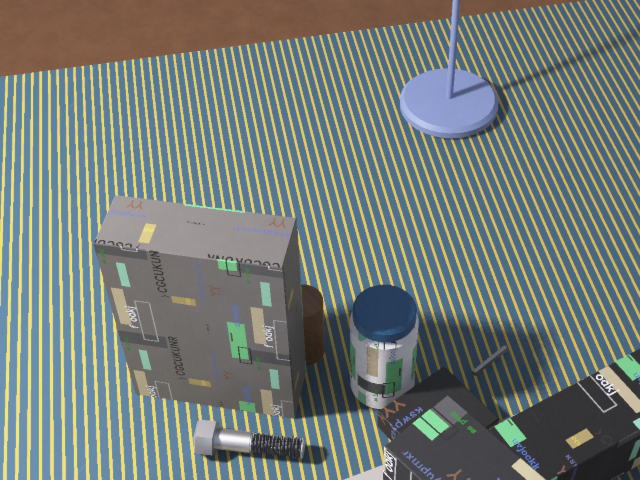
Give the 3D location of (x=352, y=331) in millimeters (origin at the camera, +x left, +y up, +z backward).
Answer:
(-30, -83, -954)

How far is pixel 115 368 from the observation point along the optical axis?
1060 mm

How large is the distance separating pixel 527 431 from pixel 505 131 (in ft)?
1.560

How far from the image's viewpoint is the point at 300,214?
1.195 metres

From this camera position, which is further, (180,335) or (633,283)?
(633,283)

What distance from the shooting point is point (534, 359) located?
1054mm

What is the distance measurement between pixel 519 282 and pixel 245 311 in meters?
0.354

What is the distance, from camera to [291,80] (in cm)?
135.3

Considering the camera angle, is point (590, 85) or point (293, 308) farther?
point (590, 85)

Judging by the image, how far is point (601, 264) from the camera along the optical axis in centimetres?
113.4

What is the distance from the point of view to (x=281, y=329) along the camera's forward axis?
2.983 feet

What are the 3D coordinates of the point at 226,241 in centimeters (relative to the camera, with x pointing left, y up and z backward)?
(7.7, -0.1, -86.8)

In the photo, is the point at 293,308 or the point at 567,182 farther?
the point at 567,182

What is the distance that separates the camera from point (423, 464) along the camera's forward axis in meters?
0.673

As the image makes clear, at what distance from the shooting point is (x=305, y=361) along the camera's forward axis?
3.404 feet

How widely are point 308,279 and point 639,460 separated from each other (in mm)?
383

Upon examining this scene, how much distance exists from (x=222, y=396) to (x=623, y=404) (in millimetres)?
371

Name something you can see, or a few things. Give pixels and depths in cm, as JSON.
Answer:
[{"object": "bolt", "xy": [243, 441], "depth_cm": 97.2}, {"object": "box", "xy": [206, 303], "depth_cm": 90.2}]
